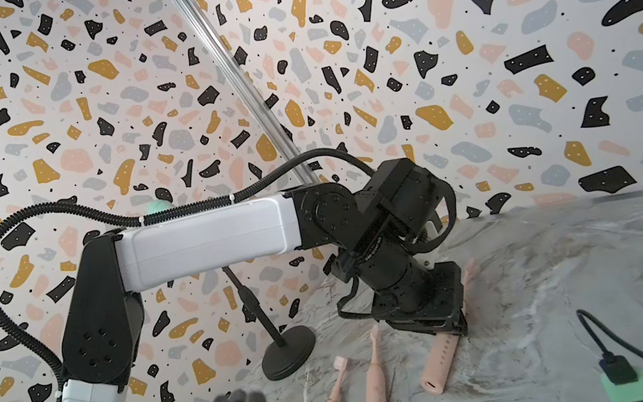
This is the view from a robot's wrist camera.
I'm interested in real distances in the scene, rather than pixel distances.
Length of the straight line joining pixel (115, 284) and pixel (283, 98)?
66.6 centimeters

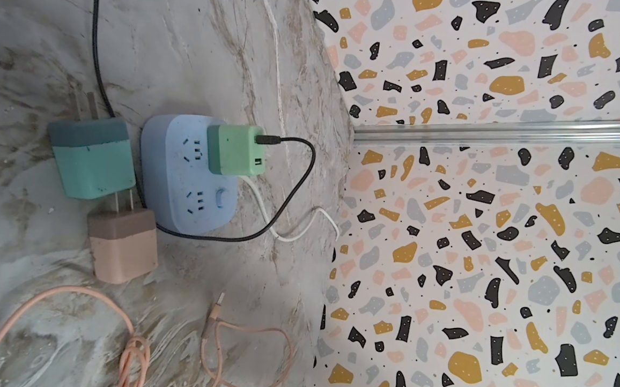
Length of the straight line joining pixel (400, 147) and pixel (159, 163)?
71.7 centimeters

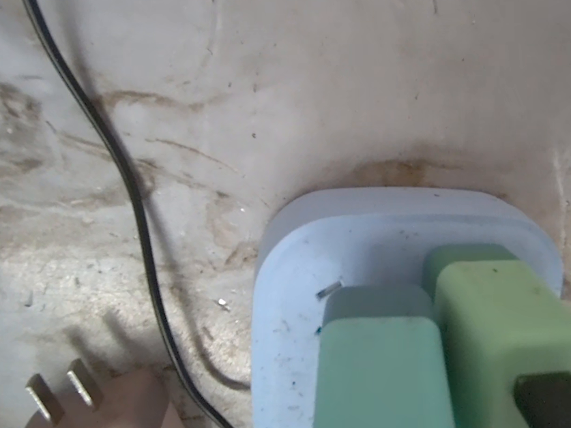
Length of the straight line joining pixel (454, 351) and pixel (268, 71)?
9.1 centimeters

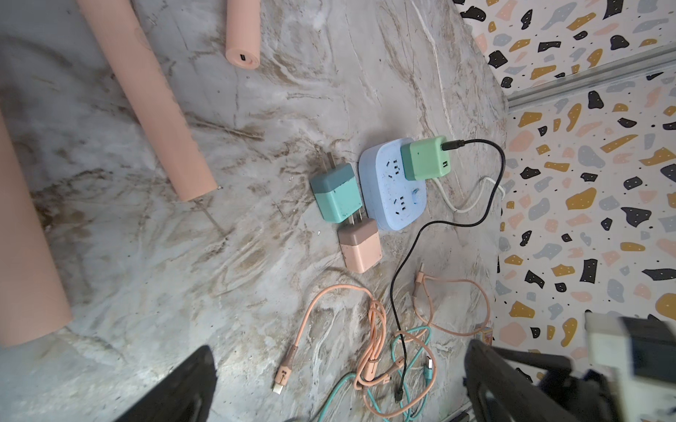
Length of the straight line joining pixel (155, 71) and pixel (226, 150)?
6.0 centimeters

